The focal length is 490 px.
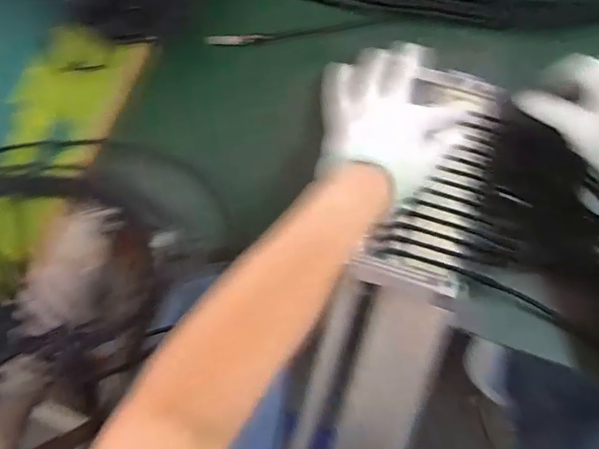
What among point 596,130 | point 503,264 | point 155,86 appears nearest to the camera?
point 596,130

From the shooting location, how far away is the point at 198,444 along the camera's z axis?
321 mm

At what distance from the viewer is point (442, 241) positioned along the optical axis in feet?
1.376

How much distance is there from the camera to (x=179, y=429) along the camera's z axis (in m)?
0.317

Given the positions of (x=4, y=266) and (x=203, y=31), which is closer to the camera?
(x=4, y=266)

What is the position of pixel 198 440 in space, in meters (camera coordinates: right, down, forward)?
(-0.063, 0.132, 0.322)

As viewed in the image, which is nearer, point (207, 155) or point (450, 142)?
point (450, 142)

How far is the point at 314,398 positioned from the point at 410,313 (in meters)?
0.110

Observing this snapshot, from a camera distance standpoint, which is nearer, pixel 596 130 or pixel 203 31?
pixel 596 130

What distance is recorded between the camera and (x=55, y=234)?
41.7cm

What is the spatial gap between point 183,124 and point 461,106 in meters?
0.264

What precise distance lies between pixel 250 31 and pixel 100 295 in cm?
28.3

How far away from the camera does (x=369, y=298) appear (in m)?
0.417

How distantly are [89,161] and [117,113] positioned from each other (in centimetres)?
5.0

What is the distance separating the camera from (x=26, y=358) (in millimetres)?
389

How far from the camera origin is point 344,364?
0.432m

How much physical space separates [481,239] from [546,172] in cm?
9.2

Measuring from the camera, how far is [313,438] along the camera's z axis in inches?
17.47

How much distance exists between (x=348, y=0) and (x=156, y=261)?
31.2 cm

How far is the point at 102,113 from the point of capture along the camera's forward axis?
0.432 meters

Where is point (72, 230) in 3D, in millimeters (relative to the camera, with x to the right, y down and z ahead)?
(-195, 3, 420)

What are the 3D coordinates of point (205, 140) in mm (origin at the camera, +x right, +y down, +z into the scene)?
(-95, -86, 485)

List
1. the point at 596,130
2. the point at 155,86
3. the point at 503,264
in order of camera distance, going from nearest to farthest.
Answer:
the point at 596,130
the point at 503,264
the point at 155,86
